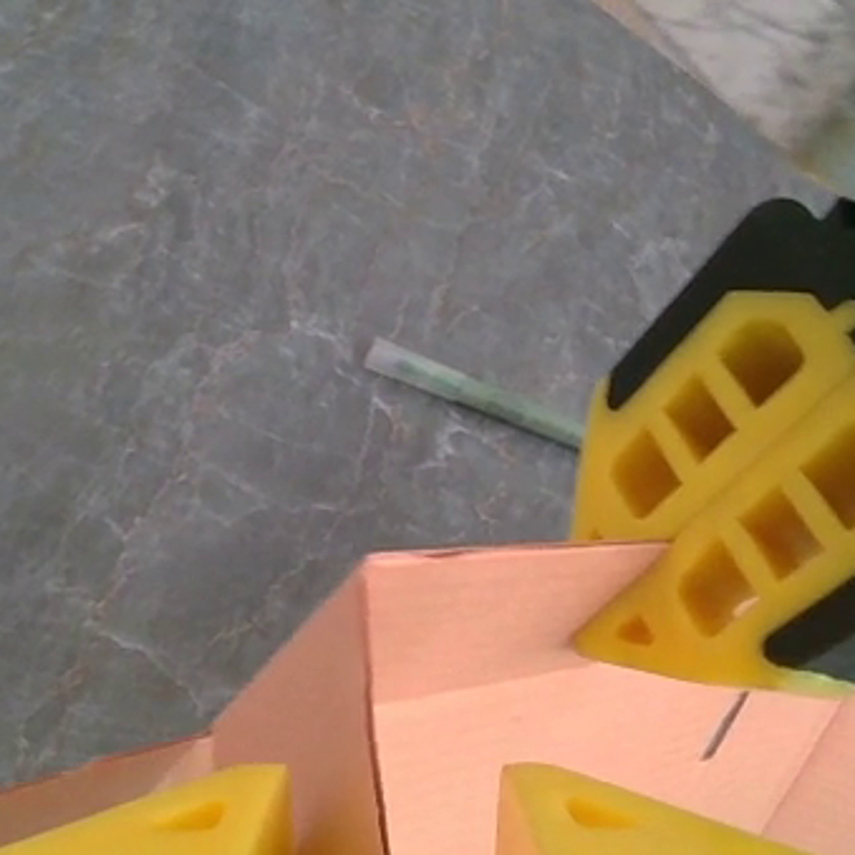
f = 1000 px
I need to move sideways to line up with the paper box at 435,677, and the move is 6 millimetres to the right.
